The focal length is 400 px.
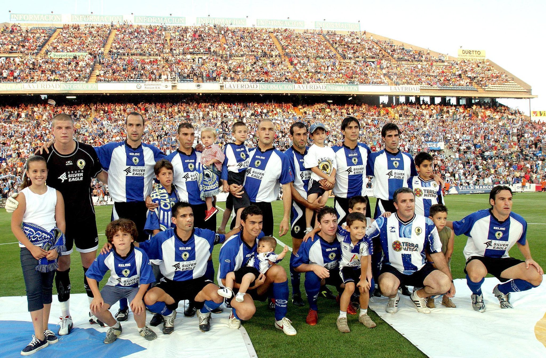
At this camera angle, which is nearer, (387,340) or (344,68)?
(387,340)

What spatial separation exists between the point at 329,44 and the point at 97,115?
82.1 ft

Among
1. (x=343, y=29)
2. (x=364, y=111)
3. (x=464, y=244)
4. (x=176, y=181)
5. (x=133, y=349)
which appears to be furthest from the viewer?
(x=343, y=29)

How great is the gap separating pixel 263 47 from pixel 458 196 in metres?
25.8

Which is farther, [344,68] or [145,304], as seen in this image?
[344,68]

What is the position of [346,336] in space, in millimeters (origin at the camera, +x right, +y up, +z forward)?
(710, -1519, 3805)

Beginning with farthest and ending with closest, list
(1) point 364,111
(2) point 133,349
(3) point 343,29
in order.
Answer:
(3) point 343,29, (1) point 364,111, (2) point 133,349

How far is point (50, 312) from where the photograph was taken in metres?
4.55

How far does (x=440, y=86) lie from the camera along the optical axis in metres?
36.3

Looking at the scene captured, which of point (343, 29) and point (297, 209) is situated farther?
point (343, 29)

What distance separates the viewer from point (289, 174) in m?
5.27

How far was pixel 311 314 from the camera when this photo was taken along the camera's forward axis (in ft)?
13.8

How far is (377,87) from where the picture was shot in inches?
1394

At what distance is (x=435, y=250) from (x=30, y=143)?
1138 inches

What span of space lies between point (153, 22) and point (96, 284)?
46.0 m

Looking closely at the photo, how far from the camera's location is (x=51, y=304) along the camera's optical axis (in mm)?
4988

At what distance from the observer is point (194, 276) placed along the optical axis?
437 cm

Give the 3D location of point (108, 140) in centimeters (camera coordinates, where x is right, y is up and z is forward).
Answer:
(-1159, 273, 2792)

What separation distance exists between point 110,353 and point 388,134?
13.7ft

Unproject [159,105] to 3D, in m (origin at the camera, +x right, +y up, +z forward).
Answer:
(-9.59, 6.18, 33.34)

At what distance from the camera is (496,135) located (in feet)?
106

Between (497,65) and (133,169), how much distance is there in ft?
157

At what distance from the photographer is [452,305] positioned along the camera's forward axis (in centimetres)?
462
